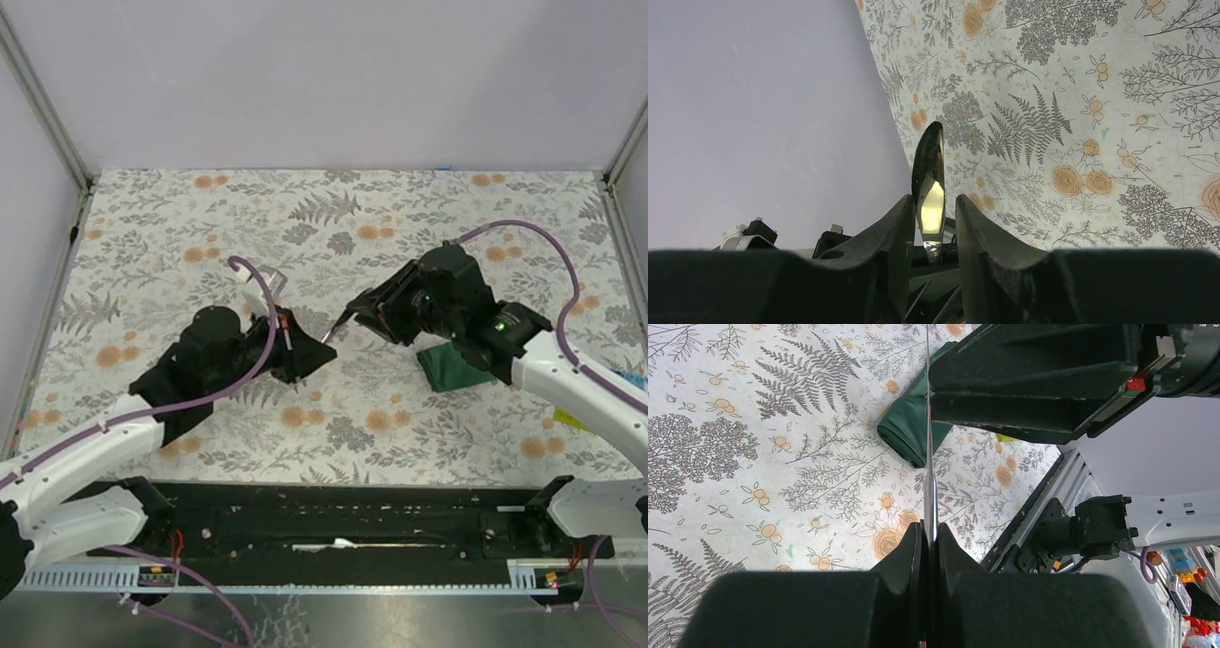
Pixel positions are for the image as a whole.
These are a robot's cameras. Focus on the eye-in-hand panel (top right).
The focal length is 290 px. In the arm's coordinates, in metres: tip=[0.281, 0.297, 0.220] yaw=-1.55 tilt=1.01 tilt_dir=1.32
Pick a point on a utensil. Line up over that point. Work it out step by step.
Utensil: pixel (931, 169)
Spot straight below the gripper: (935, 201)
Offset right in the picture: about 0.001 m
Offset up in the picture: about 0.023 m
Picture right, in the arm's axes = (cos(yaw), sin(yaw)) = (cos(-1.55), sin(-1.55)) = (0.021, -1.000)
Picture up, in the arm's axes = (-sin(yaw), cos(yaw)) = (1.000, 0.021)
Move = offset right * picture right + offset up * picture up = 0.001 * (0.021, -1.000) + 0.023 * (1.000, 0.021) = (0.023, -0.001) m
Target = tip + move = (0.281, 0.297) + (0.023, -0.001) = (0.304, 0.296) m
Distance to move = sqrt(0.023^2 + (-0.001)^2) = 0.023 m
Lined up before moving (within 0.02 m)? 0.023 >= 0.02, so no
